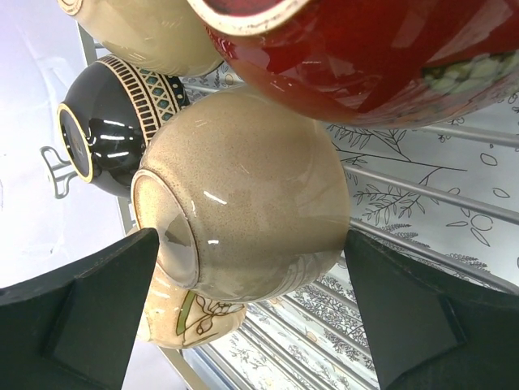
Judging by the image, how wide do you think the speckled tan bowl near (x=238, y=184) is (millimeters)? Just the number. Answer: 82
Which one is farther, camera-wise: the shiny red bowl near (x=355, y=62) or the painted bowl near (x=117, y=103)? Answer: painted bowl
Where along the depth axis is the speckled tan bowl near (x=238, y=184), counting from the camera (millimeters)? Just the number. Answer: 115
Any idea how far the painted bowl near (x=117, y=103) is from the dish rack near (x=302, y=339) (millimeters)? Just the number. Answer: 231
